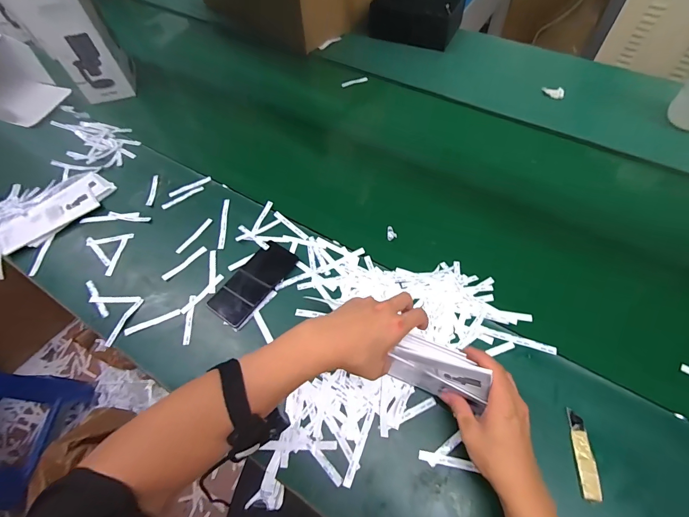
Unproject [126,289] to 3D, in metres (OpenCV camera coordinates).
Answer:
(-0.390, 0.058, 0.627)

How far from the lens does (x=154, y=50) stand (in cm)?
155.8

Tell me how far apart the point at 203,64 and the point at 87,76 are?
0.70m

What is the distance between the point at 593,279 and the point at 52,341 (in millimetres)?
1970

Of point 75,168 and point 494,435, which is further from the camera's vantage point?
point 75,168

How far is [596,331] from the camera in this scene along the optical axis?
3.130 feet

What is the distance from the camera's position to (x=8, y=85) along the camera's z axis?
93.8cm

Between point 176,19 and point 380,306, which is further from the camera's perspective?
point 176,19

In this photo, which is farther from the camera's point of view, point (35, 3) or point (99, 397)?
point (99, 397)

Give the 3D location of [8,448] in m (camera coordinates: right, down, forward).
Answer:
(-1.144, 0.653, 1.191)

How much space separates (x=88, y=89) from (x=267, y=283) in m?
0.81

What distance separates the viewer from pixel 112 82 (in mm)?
958

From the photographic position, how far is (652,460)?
41.7 centimetres

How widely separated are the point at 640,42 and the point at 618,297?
1.33m

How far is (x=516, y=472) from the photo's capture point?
1.134ft

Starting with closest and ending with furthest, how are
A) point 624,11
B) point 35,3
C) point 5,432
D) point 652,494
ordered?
point 652,494 → point 35,3 → point 5,432 → point 624,11

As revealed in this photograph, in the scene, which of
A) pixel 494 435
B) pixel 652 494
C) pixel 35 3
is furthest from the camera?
pixel 35 3

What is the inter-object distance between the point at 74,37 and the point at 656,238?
1518 mm

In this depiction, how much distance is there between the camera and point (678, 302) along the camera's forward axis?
820 millimetres

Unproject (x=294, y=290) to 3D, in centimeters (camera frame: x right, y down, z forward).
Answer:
(-8.5, 5.7, 59.3)

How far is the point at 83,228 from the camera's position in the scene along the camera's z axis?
0.70m

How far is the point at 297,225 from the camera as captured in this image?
0.67m

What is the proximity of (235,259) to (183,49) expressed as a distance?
140.3cm
